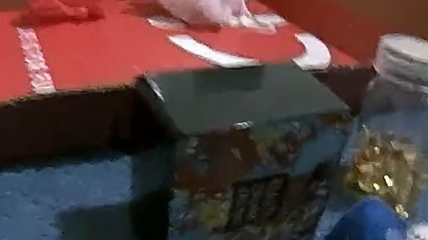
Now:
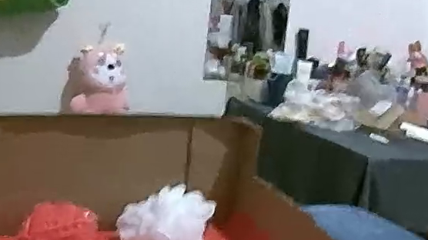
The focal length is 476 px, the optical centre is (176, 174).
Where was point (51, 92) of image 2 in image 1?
out of view
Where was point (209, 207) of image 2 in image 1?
out of view
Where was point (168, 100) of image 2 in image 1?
out of view
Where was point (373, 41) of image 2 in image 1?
out of view
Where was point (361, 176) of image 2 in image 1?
out of view
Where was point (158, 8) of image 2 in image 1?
out of view
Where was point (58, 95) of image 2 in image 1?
out of view
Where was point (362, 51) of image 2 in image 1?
out of view
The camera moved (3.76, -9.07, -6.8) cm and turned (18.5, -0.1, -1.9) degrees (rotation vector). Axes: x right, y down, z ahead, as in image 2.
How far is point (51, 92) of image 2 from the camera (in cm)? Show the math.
Same point in image 1: out of view, so can't triangulate
Depth by eye ≈ 133.3 cm
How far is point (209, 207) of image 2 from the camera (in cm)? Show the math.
Same point in image 1: out of view, so can't triangulate
Depth by eye ≈ 49.5 cm
